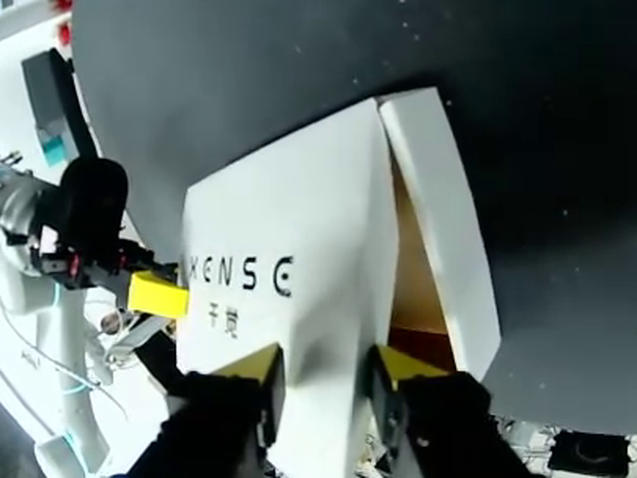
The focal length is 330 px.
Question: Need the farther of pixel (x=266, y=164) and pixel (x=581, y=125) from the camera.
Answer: pixel (x=266, y=164)

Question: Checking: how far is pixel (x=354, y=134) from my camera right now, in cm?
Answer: 11.9 cm

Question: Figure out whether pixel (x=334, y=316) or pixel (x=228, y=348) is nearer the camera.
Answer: pixel (x=334, y=316)

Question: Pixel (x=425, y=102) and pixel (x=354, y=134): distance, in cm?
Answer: 3.1 cm

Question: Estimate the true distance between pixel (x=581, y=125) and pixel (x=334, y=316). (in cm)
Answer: 11.8 cm

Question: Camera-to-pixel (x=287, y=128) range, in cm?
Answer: 19.1 cm

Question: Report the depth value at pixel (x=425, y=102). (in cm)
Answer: 11.5 cm

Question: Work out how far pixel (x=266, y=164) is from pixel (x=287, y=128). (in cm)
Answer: 3.8 cm

